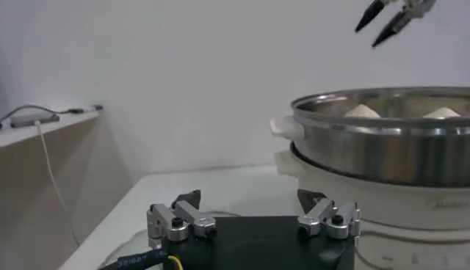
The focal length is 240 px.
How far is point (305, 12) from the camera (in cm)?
60.6
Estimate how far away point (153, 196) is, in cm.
59.1
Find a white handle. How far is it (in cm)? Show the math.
Pixel: (286, 128)
Edges: (270, 131), (302, 126)
Size in the image = √((302 - 270)² + (131 - 126)²) = 32 px
True size ≈ 4.6 cm
Depth = focal length · true size / size in the image = 240 · 4.6 / 32 = 34.5 cm
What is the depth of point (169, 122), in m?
0.69
